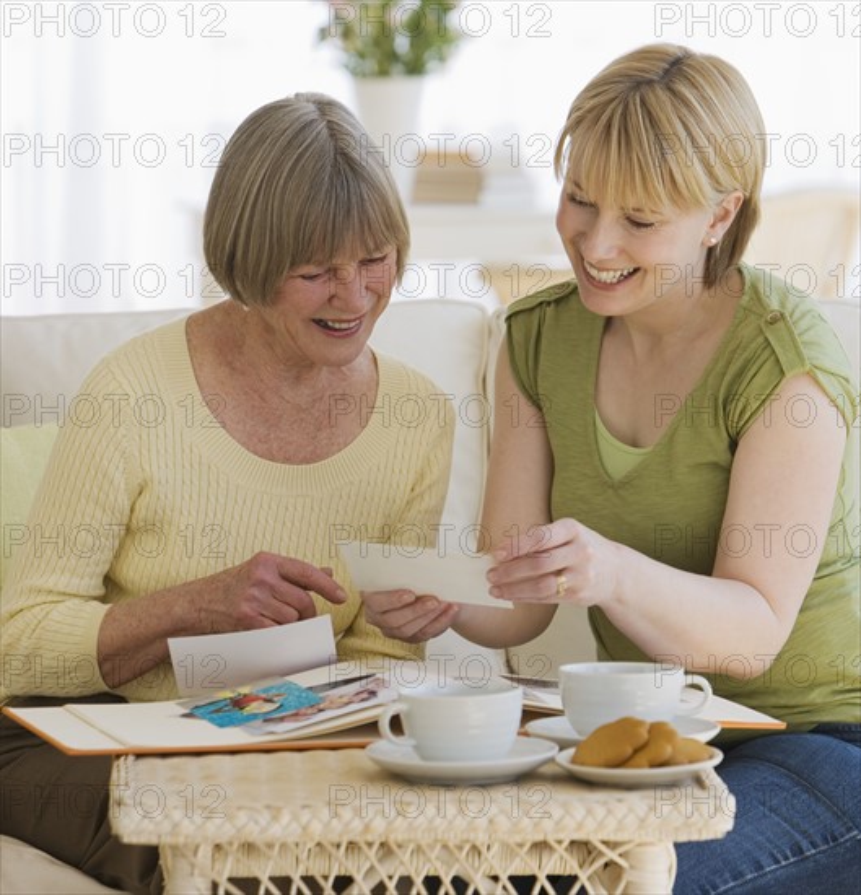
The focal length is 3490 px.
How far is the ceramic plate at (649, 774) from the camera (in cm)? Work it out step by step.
Opposite edges: (555, 763), (722, 761)
True span ≈ 11.5 cm
Span in pixels = √((722 − 555)² + (763 − 761)²) = 167 px
Distance = focal length × true span / span in pixels = 3490 × 11.5 / 167 = 240.3 cm
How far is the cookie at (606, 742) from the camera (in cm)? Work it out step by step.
Opposite edges: (585, 766), (642, 720)
True span ≈ 5.1 cm
Span in pixels = √((642 − 585)² + (766 − 720)²) = 73 px
Distance = focal length × true span / span in pixels = 3490 × 5.1 / 73 = 243.8 cm
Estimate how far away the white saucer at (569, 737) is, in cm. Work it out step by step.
Opposite edges: (524, 731), (719, 731)
True span ≈ 14.0 cm
Span in pixels = 719 − 524 = 195 px
Distance = focal length × true span / span in pixels = 3490 × 14.0 / 195 = 250.6 cm
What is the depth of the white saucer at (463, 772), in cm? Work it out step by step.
Opposite edges: (366, 755), (558, 750)
True span ≈ 13.2 cm
Span in pixels = √((558 − 366)² + (755 − 750)²) = 192 px
Distance = focal length × true span / span in pixels = 3490 × 13.2 / 192 = 239.9 cm
